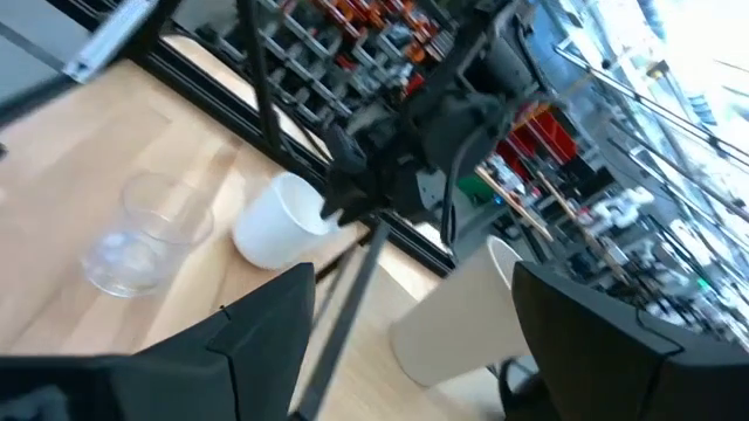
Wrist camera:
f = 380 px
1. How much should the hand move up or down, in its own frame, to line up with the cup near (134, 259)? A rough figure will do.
4 in down
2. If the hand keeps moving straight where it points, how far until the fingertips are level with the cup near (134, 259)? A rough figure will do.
about 7 in
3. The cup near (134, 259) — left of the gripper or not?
yes
